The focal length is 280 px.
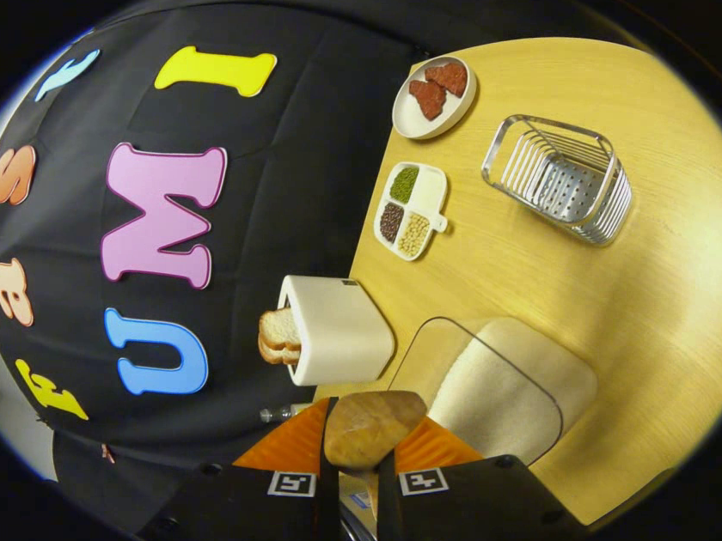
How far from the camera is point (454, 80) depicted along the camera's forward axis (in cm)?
31.3

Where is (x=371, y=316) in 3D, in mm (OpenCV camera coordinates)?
(18, 86, 450)

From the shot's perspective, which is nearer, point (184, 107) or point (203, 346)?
point (184, 107)

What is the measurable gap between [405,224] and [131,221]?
60.3cm

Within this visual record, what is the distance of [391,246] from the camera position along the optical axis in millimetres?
468

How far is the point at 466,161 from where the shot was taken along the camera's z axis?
0.341 meters

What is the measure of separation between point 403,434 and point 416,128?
50.0 cm

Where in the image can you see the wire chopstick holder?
(558, 180)

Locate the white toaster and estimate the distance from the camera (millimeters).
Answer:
(334,331), 391 millimeters

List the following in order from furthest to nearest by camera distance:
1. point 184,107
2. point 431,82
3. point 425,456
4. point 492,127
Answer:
point 184,107 → point 431,82 → point 492,127 → point 425,456

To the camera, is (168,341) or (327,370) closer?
(327,370)

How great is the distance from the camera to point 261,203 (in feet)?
1.940

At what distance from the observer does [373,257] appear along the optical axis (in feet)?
1.767

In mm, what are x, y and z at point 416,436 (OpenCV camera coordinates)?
(22, 74, 89)

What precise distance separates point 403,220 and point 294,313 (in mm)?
244

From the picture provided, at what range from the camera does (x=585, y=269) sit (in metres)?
0.197

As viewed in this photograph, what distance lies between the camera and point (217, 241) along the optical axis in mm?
576

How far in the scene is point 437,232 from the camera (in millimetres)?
388

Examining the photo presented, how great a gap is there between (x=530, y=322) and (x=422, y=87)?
1.529 ft
